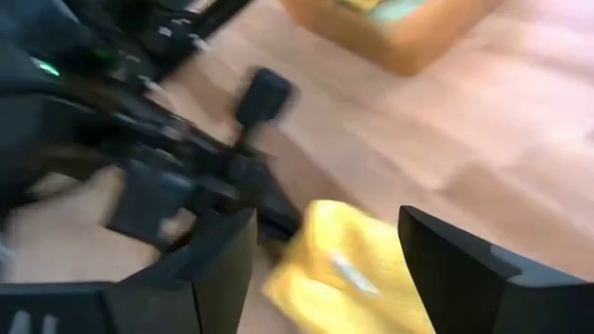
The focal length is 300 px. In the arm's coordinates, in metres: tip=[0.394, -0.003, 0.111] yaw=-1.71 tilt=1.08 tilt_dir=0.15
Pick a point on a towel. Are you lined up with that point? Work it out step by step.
Towel: at (348, 270)
Spot straight below the gripper: (394, 281)
Offset right in the picture ≈ -0.023 m
Offset up in the picture ≈ 0.008 m
Picture right, in the arm's axes = (cos(yaw), sin(yaw)) = (cos(-1.71), sin(-1.71)) = (-0.139, -0.990)
Picture up, in the arm's axes = (-sin(yaw), cos(yaw)) = (0.990, -0.139)
Move = offset right × picture right + offset up × picture up = -0.023 × (-0.139, -0.990) + 0.008 × (0.990, -0.139) = (0.011, 0.022) m
Target = tip + move = (0.394, -0.003) + (0.011, 0.022) = (0.405, 0.019) m
Distance to move = √(0.011² + 0.022²) = 0.025 m
Lined up (within 0.02 m)? 0.025 ≥ 0.02, so no
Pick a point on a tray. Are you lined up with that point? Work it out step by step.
Tray: at (404, 29)
Spot straight below the gripper: (394, 281)
Offset right in the picture ≈ 0.049 m
Offset up in the picture ≈ 0.193 m
Picture right, in the arm's axes = (cos(yaw), sin(yaw)) = (cos(-1.71), sin(-1.71)) = (-0.139, -0.990)
Picture up, in the arm's axes = (-sin(yaw), cos(yaw)) = (0.990, -0.139)
Move = offset right × picture right + offset up × picture up = 0.049 × (-0.139, -0.990) + 0.193 × (0.990, -0.139) = (0.184, -0.075) m
Target = tip + move = (0.394, -0.003) + (0.184, -0.075) = (0.578, -0.078) m
Distance to move = √(0.184² + (-0.075)²) = 0.199 m
Lined up (within 0.02 m)? 0.199 ≥ 0.02, so no
